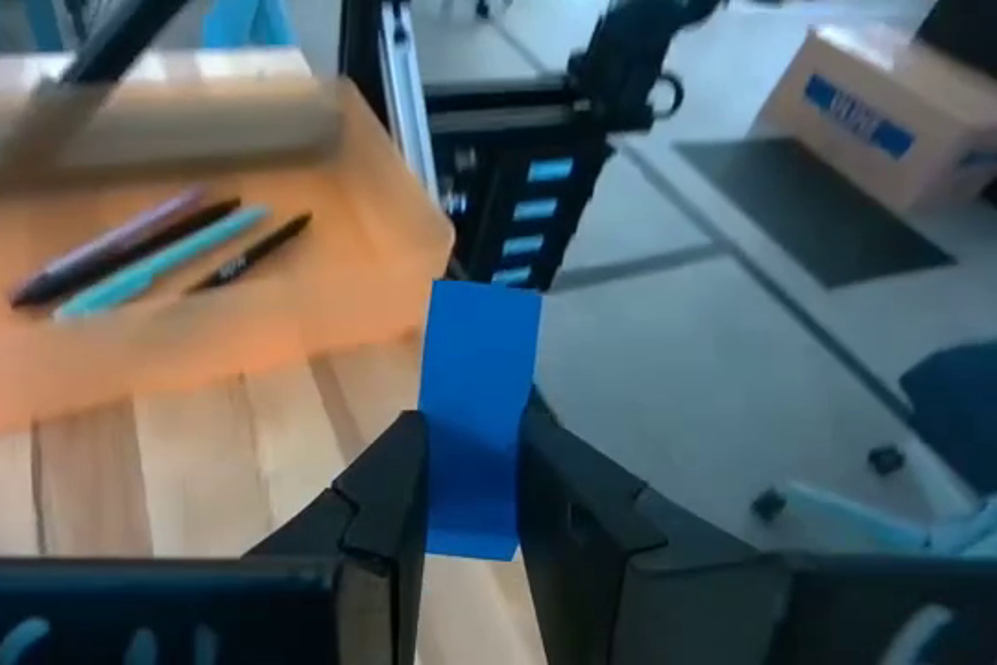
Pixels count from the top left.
[INFO] the blue eraser at (484,314) actual length (cm): 4.5
[INFO] width across the blue eraser at (484,314) (cm): 1.6
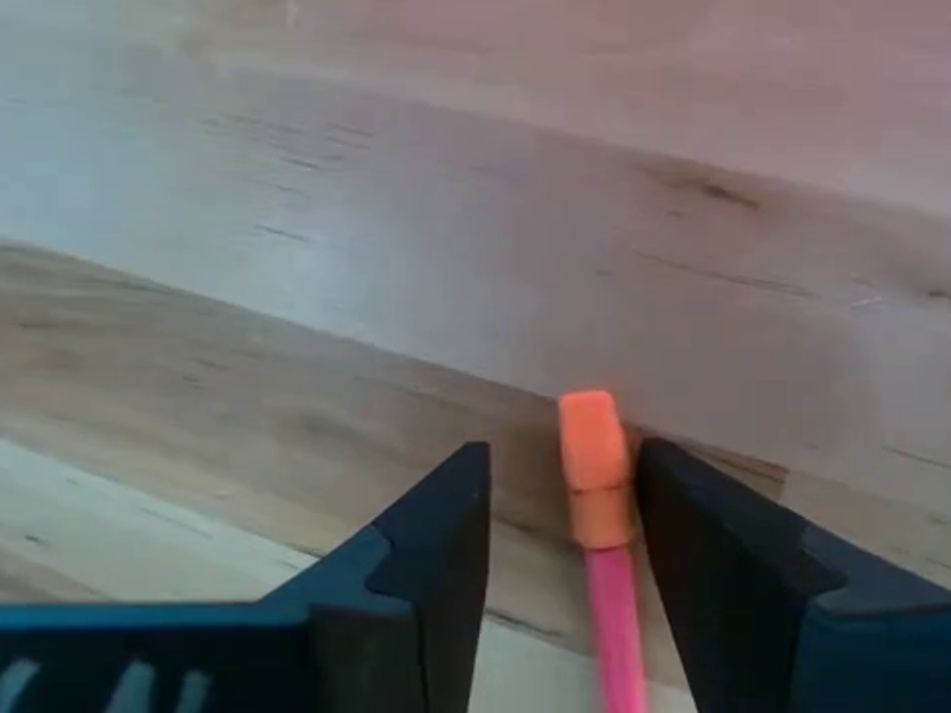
[INFO] the orange-red eraser actual length (cm): 2.4
